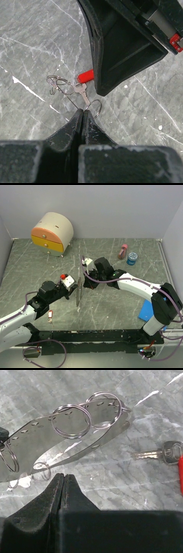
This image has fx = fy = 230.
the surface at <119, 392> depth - 25.2 centimeters
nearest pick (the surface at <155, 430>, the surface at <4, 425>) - The surface at <155, 430>
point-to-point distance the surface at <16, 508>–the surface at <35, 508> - 21.4 centimeters
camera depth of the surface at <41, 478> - 27.5 centimeters
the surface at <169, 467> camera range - 24.5 centimeters
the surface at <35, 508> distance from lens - 8.8 centimeters
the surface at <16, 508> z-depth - 28.4 centimeters
